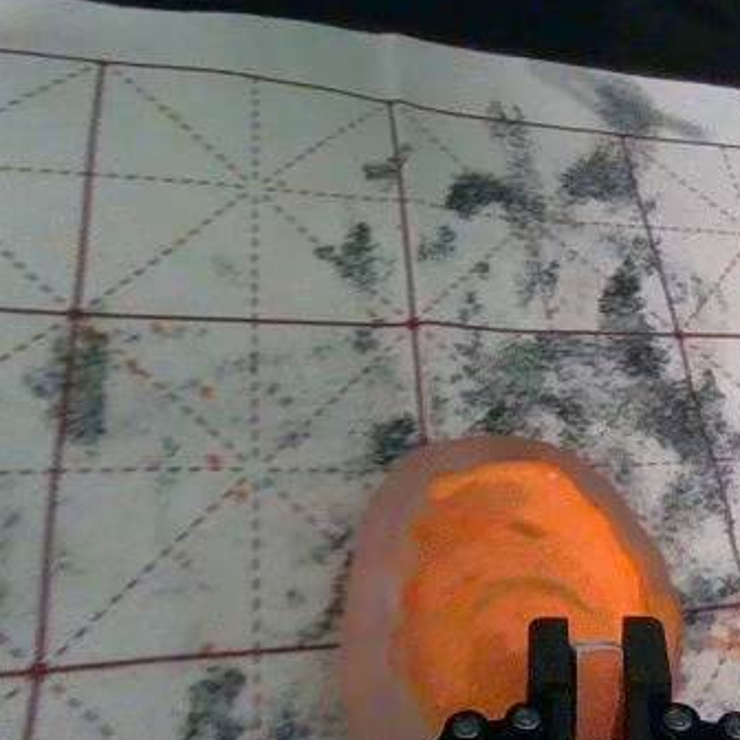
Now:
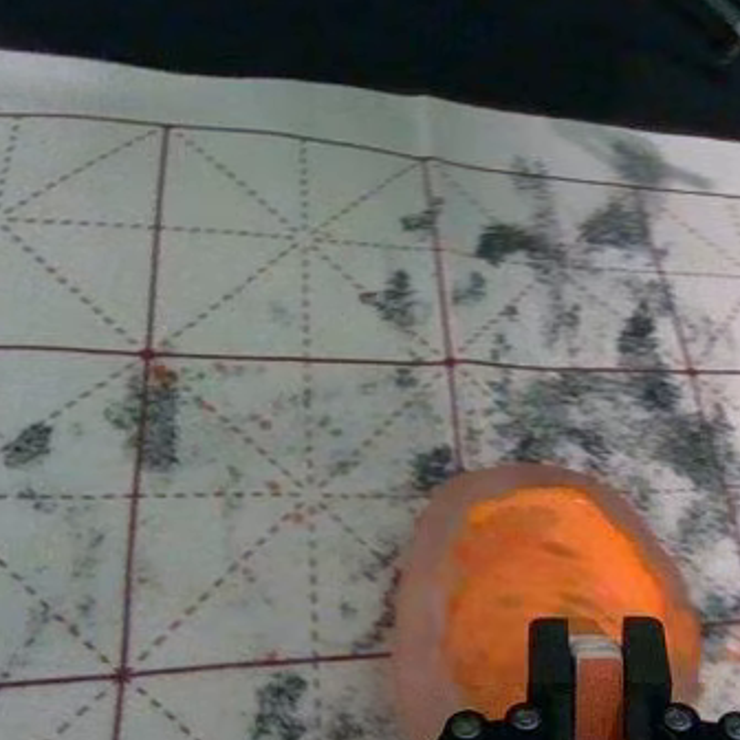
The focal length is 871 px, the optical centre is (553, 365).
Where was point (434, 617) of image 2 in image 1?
[388, 606]
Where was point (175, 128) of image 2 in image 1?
[112, 65]
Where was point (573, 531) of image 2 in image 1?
[546, 509]
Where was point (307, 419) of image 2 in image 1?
[253, 386]
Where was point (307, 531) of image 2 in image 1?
[250, 510]
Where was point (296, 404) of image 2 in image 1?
[241, 369]
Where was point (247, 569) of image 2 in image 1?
[182, 552]
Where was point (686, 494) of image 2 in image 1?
[671, 467]
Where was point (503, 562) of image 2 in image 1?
[466, 544]
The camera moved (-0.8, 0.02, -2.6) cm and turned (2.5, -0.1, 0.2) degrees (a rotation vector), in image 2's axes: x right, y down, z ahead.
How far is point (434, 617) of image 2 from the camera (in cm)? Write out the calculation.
In image 1: (388, 606)
Lens distortion: small
Corrected for the turn = (388, 606) rotated by (-2.5, 0.1, -0.2) degrees = (388, 648)
Parallax in x = 388 − 434 = -46 px
Pixels from centre = 388 − 553 = -165 px
Depth = (focal length × move right − pixels from centre × move ahead) / parallax = (871 × (-0.8) − (-165) × (-2.6)) / (-46) = (-696.8 − 429) / (-46) = -1125.8 / (-46) = 24.5 cm
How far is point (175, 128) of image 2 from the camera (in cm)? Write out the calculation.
In image 1: (112, 65)
Lens distortion: small
Corrected for the turn = (112, 65) rotated by (-2.5, 0.1, -0.2) degrees = (119, 109)
Parallax in x = 119 − 175 = -56 px
Pixels from centre = 119 − 553 = -434 px
Depth = (focal length × move right − pixels from centre × move ahead) / parallax = (871 × (-0.8) − (-434) × (-2.6)) / (-56) = (-696.8 − 1128.4) / (-56) = -1825.2 / (-56) = 32.6 cm
